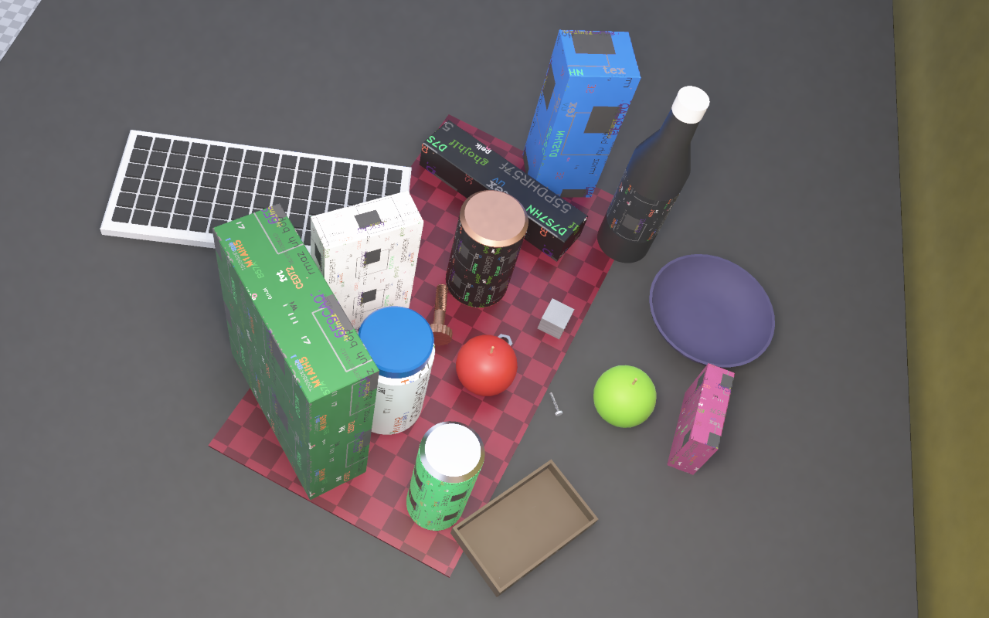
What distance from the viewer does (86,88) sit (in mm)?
1049

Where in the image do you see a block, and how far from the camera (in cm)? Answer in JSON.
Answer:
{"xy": [555, 318], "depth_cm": 96.9}

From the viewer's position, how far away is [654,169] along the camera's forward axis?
919 millimetres

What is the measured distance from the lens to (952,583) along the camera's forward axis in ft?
3.097

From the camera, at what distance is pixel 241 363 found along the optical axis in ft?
2.906

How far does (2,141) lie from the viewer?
99.7 cm

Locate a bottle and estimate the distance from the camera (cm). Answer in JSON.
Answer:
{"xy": [652, 181], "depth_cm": 92.7}

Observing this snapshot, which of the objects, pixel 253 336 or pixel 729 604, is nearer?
pixel 253 336

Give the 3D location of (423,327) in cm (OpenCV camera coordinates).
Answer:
(-6.0, 1.6, 81.1)

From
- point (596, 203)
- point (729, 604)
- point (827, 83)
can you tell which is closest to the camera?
point (729, 604)

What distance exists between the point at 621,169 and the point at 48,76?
653 mm

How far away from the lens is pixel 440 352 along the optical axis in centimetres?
95.3

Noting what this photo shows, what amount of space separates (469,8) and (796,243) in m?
0.503

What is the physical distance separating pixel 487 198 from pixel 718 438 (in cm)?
31.3

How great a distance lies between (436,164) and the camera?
104.6 cm

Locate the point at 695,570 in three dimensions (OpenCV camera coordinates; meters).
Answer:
(0.188, 0.244, 0.885)

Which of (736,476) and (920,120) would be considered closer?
(736,476)

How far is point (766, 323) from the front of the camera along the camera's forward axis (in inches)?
39.74

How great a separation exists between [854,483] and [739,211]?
0.339 meters
